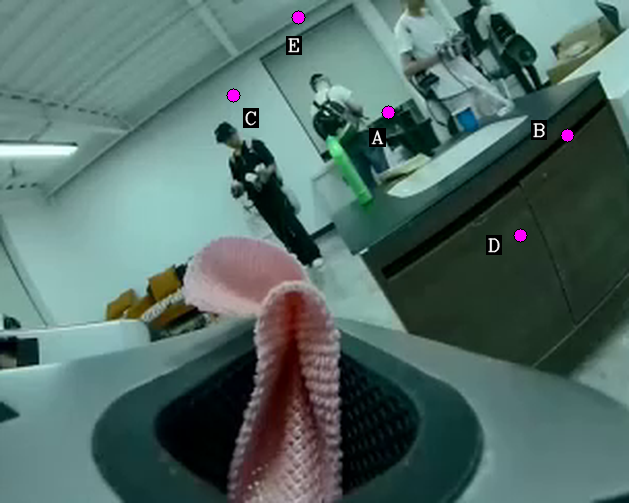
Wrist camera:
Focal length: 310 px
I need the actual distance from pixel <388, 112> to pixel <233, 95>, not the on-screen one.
My estimate is 2.10 m.
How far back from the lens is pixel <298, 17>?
Approximately 3.25 m.
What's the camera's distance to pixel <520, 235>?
Pixel <520, 235> sits about 0.66 m away.
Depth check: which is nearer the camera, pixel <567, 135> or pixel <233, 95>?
The closer one is pixel <567, 135>.
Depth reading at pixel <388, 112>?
It's about 3.82 m away.
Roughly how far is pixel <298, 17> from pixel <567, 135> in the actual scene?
Approximately 3.88 m.
